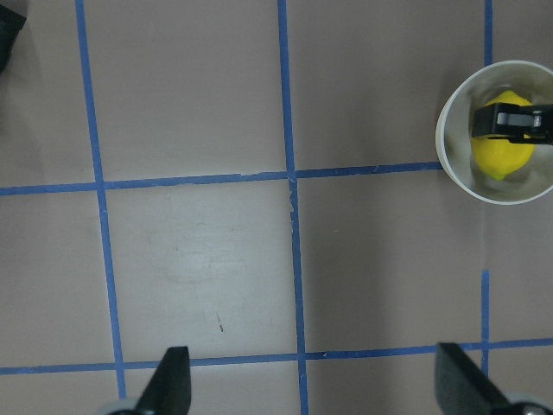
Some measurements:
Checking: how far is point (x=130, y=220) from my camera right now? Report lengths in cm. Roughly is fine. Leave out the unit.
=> 51
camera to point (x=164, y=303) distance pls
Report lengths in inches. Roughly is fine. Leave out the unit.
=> 21
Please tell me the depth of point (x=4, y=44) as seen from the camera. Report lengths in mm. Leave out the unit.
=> 468
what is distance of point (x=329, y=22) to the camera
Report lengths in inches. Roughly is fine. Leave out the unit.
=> 19
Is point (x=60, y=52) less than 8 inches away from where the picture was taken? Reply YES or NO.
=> NO
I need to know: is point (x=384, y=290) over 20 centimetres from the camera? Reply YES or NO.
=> YES
